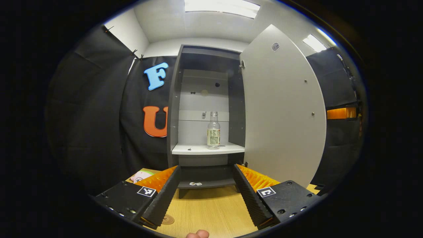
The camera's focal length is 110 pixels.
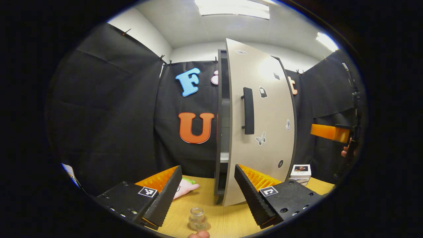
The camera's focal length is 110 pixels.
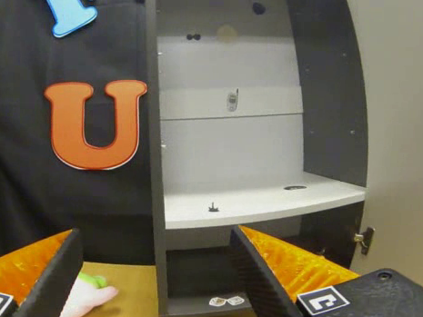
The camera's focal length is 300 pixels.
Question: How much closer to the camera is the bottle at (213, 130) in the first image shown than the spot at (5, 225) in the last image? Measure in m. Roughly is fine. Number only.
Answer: 0.30

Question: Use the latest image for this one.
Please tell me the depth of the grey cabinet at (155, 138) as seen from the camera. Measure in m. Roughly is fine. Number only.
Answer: 0.39

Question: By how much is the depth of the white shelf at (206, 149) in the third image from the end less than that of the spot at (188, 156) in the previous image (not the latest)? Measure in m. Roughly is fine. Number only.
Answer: 0.39

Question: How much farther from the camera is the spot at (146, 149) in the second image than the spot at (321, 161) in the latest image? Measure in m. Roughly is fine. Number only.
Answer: 0.14

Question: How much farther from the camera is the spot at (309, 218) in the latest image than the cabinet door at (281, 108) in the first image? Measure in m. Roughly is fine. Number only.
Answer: 0.42

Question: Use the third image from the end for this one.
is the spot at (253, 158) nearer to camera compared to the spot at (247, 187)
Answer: No

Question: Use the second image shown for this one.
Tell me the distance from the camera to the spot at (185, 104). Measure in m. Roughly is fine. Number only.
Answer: 0.97

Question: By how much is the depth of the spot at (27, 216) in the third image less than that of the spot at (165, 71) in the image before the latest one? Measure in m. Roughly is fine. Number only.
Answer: 0.18

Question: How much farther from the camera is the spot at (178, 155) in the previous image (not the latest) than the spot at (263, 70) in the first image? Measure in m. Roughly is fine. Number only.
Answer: 0.53

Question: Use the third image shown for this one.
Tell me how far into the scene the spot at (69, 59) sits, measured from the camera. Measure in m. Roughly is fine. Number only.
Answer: 0.79

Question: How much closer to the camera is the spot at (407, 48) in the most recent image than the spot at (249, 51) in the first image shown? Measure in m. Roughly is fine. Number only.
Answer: 0.09

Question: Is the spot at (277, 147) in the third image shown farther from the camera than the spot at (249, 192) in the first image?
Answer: Yes

